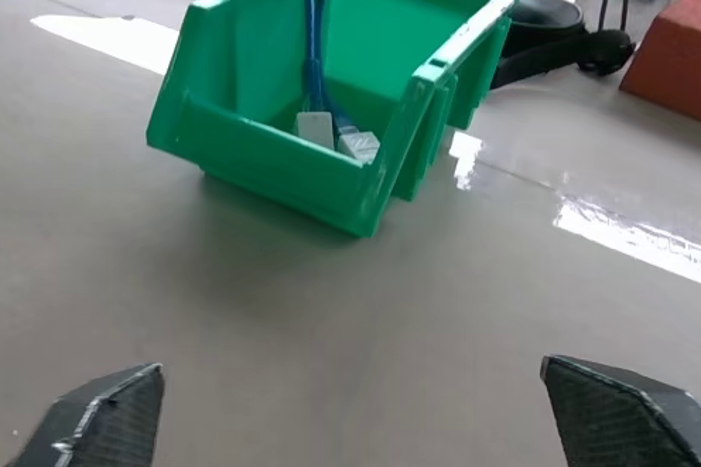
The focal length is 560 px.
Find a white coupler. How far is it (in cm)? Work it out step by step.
Pixel: (318, 129)
Endpoints: (297, 130), (332, 130)
Size in the image = 332 − 297 = 35 px
Real size ≈ 1.9 cm
Depth = focal length × real size / size in the image = 560 × 1.9 / 35 = 30.4 cm
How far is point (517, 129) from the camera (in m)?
0.38
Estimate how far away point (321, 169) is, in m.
0.25
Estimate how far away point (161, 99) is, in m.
0.26
